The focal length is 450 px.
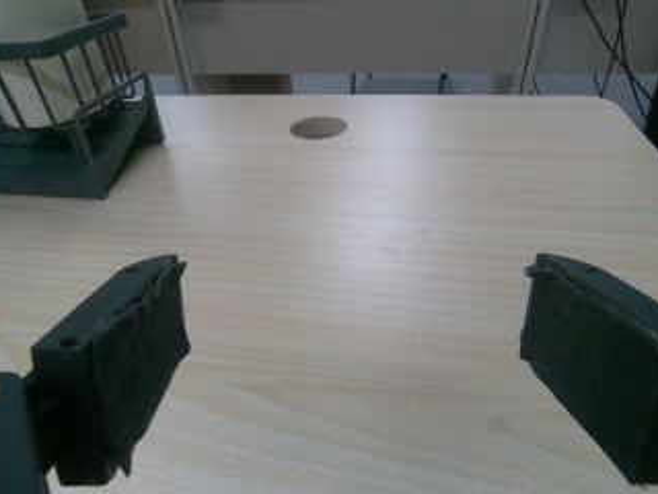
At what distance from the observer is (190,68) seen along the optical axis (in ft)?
5.390

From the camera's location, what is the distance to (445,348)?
0.630ft

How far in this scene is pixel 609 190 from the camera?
28.7 centimetres

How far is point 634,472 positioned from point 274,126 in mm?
369

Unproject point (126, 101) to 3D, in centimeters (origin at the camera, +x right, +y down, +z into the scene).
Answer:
(-16.1, -11.5, 34.9)

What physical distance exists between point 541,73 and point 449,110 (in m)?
1.255

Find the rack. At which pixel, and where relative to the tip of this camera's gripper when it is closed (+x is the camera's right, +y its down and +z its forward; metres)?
[11,124], offset (-0.222, -0.090, 0.183)

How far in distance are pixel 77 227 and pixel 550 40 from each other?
150.7 centimetres

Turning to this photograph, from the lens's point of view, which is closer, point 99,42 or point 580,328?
point 580,328

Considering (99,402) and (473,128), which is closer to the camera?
(99,402)

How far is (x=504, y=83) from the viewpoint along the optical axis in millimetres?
1527

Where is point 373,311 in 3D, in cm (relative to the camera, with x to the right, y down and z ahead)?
(2.1, 3.0, 21.1)

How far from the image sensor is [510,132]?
36.3 centimetres

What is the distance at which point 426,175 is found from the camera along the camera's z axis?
1.027 feet

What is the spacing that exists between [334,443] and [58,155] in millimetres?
294

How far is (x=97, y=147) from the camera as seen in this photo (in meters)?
0.317

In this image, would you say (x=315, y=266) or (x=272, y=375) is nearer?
(x=272, y=375)

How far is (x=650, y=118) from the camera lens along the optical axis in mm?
1190
